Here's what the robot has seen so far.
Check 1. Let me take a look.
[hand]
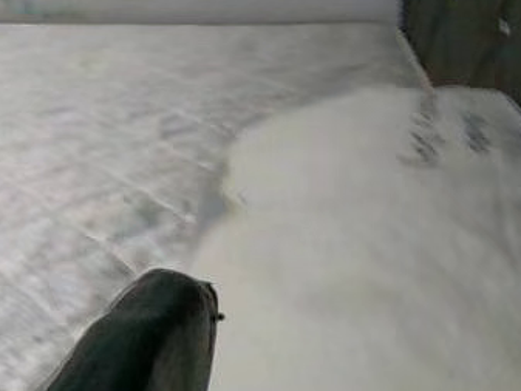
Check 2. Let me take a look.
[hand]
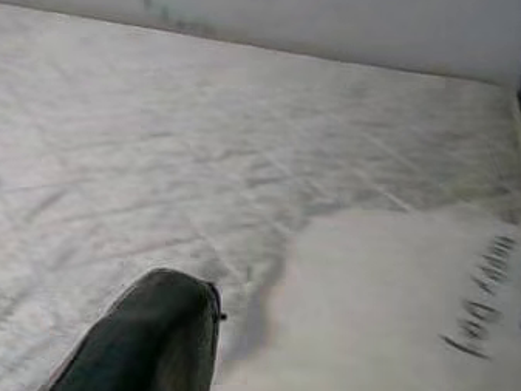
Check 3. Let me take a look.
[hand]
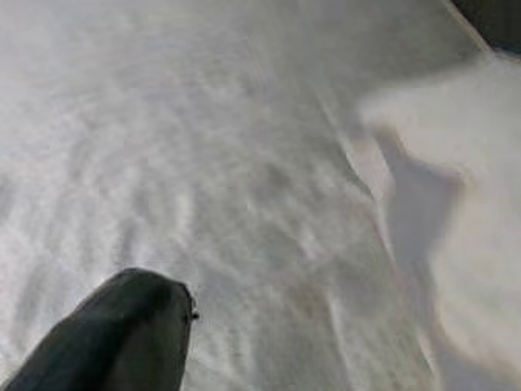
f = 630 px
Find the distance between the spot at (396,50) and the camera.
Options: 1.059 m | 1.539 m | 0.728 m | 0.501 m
1.059 m
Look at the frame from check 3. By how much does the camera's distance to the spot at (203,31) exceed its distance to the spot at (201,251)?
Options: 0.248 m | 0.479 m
0.479 m
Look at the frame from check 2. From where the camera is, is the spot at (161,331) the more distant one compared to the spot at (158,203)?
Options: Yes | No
No
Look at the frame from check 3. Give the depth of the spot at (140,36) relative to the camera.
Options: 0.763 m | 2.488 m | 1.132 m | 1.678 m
1.132 m
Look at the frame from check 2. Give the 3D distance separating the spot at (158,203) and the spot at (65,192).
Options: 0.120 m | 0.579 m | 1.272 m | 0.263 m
0.120 m
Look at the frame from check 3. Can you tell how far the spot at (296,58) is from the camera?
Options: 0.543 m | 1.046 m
1.046 m
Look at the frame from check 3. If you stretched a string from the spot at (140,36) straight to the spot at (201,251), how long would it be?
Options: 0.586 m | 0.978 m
0.586 m
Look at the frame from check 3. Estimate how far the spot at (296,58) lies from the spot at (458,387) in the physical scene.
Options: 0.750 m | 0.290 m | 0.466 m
0.750 m
